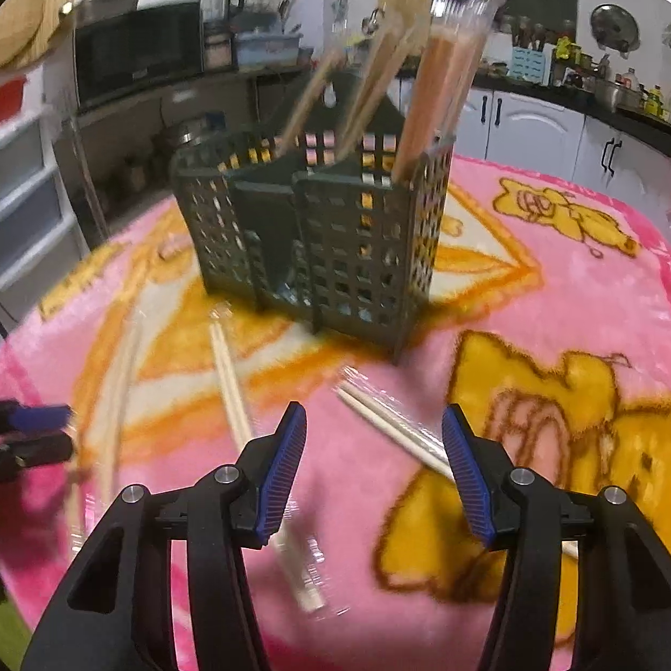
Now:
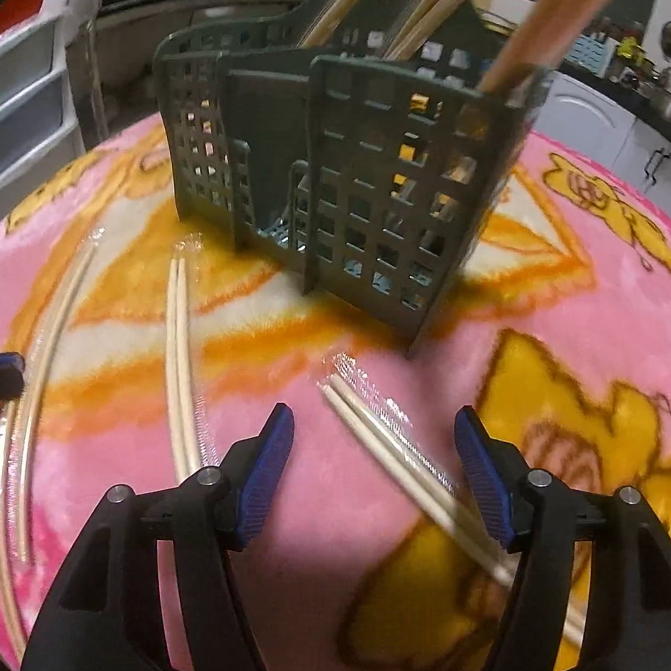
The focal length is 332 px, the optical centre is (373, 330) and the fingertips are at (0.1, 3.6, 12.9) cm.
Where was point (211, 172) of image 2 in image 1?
[230, 256]
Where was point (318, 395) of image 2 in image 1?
[335, 396]
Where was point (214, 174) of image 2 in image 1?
[233, 257]
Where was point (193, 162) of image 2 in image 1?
[214, 250]
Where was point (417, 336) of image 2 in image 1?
[396, 346]
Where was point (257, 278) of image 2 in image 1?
[278, 329]
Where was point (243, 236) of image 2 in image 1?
[262, 300]
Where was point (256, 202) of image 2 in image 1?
[268, 273]
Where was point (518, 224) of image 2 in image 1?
[471, 251]
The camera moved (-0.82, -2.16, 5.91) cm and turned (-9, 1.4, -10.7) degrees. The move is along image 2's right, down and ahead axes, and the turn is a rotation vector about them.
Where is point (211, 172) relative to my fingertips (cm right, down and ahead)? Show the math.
In image 1: (230, 256)
Lens distortion: too large to triangulate
Estimated depth: about 14.4 cm
Right of the camera: about -8.5 cm
Down from the camera: about -8.2 cm
Offset = (right, down, depth) - fingertips = (-8.5, -8.2, 14.4) - (0.1, 3.6, 12.9) = (-8.6, -11.8, 1.5) cm
Would closing now pinch that exact spot? no
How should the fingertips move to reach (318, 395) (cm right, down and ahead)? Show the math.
In image 1: (335, 396)
Lens distortion: small
Without the rotation = (335, 396) rotated by (9, -1.4, 10.7) degrees = (321, 335)
Disparity in y = 335 - 395 = -60 px
Pixels from centre = 335 - 330 = 5 px
Depth = (focal length * move down - pixels from centre * move ahead) / disparity = (332 * (-2.16) - 5 * 5.91) / (-60) = (-717.12 - 29.55) / (-60) = -746.67 / (-60) = 12.4 cm
Right of the camera = (x - centre x) * depth / focal length = (318 - 373) * 12.4 / 332 = -2.1 cm
Down from the camera = (y - centre y) * depth / focal length = (395 - 330) * 12.4 / 332 = 2.4 cm
Offset = (right, down, depth) - fingertips = (-2.1, 2.4, 12.4) - (0.1, 3.6, 12.9) = (-2.2, -1.2, -0.5) cm
Would closing now pinch that exact spot? maybe
